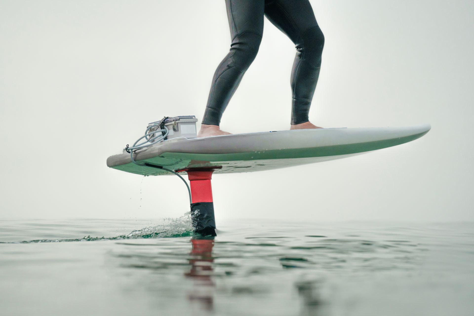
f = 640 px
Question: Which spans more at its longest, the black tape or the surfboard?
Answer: The surfboard

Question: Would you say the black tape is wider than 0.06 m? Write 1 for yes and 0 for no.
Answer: 1

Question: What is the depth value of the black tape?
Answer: Roughly 3.36 m

